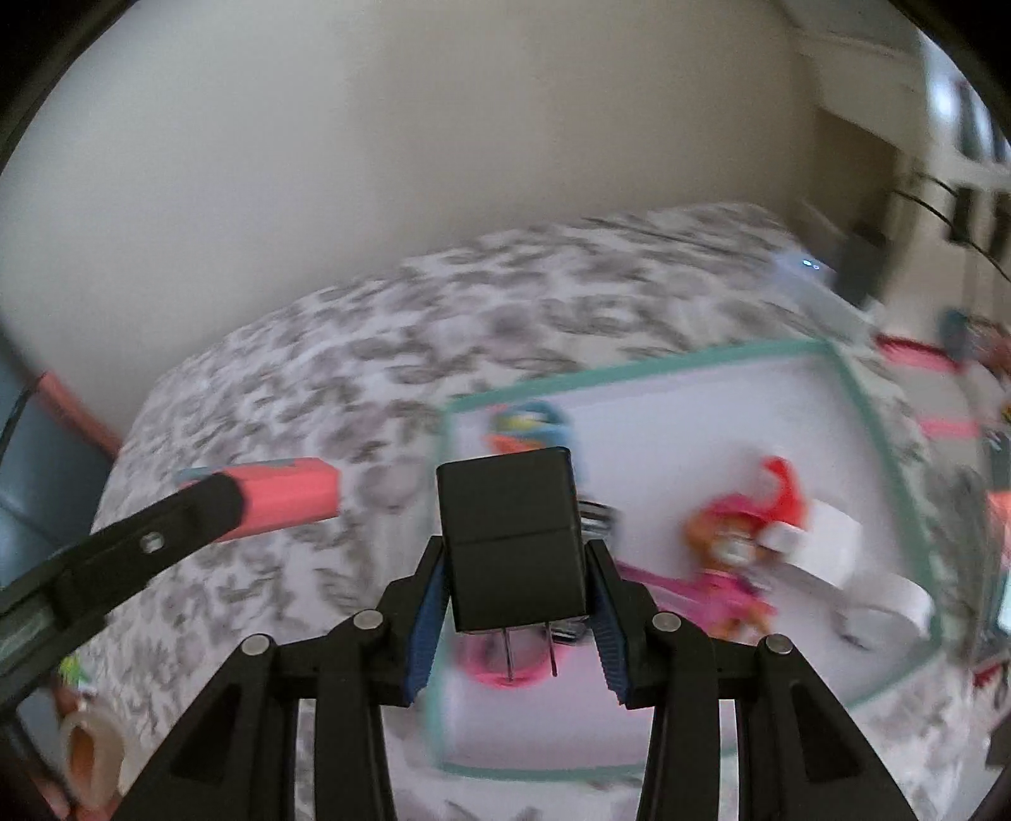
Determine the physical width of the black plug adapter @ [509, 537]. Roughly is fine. 36 mm
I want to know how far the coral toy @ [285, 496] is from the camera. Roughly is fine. 114 mm
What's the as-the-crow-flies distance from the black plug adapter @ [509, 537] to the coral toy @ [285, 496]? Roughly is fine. 77 mm
